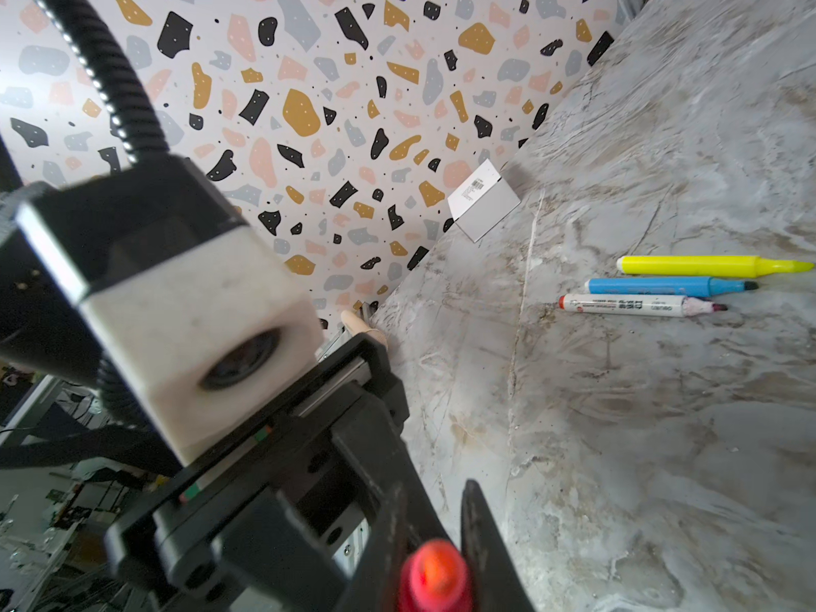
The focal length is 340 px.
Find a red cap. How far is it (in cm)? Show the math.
Location: (436, 589)
Endpoints: (401, 575), (468, 575)
Span in the image = 468 - 401 = 67 px
Physical span ≈ 1.2 cm
Distance = focal length * physical span / span in the image = 340 * 1.2 / 67 = 6.1 cm
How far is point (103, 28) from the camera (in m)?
0.079
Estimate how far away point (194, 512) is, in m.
0.100
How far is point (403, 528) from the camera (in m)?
0.074
